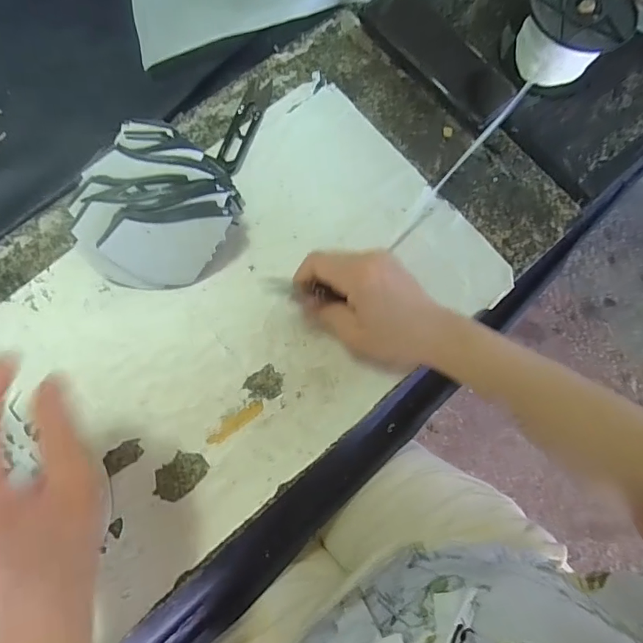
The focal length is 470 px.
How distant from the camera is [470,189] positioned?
16.73 inches

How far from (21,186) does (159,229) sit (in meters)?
0.164

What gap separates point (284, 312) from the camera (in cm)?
38.5

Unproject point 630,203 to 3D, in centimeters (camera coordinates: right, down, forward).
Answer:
(89.5, -34.2, 138.8)

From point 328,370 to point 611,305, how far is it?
3.941 feet

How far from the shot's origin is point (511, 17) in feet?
1.554

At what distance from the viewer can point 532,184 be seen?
1.425ft

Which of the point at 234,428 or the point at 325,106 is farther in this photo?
the point at 325,106

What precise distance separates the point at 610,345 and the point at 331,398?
118.8cm

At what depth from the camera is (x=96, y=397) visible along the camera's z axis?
1.160ft

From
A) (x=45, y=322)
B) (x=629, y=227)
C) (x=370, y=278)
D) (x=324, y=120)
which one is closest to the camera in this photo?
(x=370, y=278)

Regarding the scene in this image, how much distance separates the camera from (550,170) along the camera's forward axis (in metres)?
0.449

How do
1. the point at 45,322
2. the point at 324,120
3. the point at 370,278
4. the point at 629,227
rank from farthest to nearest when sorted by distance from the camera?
the point at 629,227
the point at 324,120
the point at 45,322
the point at 370,278

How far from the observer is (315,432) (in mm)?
369

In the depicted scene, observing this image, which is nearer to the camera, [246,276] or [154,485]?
[154,485]

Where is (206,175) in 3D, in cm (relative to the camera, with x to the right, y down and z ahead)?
(-9.0, -11.3, 35.9)

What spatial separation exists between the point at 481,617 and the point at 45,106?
0.507 metres

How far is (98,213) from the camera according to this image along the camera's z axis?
1.110 feet

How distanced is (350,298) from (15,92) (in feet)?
1.220

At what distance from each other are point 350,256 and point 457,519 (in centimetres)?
30.8

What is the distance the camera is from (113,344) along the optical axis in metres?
0.361

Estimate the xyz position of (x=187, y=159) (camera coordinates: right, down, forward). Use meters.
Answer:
(-0.104, -0.126, 0.357)

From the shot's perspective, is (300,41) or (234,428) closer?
(234,428)
